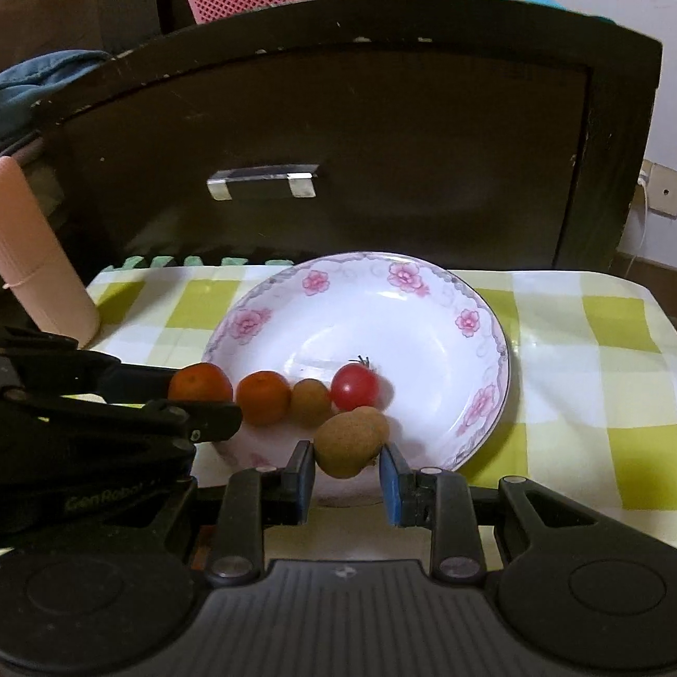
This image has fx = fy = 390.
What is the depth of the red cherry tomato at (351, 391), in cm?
22.1
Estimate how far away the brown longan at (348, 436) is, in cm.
14.7
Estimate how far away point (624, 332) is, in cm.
22.7
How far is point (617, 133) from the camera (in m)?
0.169
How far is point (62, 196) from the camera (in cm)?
33.8
